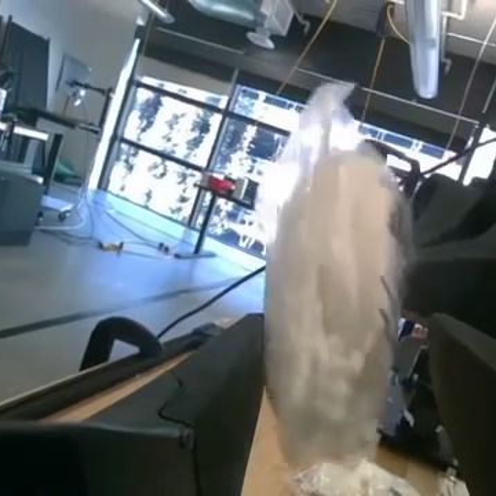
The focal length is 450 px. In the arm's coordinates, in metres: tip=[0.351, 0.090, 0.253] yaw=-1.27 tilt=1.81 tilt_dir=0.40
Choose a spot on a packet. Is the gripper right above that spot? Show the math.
Packet: pixel (331, 276)
Going straight down, the gripper lands at: (354, 330)
Offset right in the image ≈ -0.010 m
Offset up in the image ≈ -0.001 m
Image right, in the arm's axes = (cos(yaw), sin(yaw)) = (cos(-1.27), sin(-1.27)) = (0.296, -0.955)
Image up, in the arm's axes = (-sin(yaw), cos(yaw)) = (0.955, 0.296)
Move = offset right * image right + offset up * image up = -0.010 * (0.296, -0.955) + (-0.001) * (0.955, 0.296) = (-0.004, 0.009) m
Target = tip + move = (0.351, 0.090) + (-0.004, 0.009) = (0.347, 0.099) m
Distance to move = sqrt((-0.004)^2 + 0.009^2) = 0.010 m
Lined up (within 0.02 m)? 0.010 < 0.02, so yes
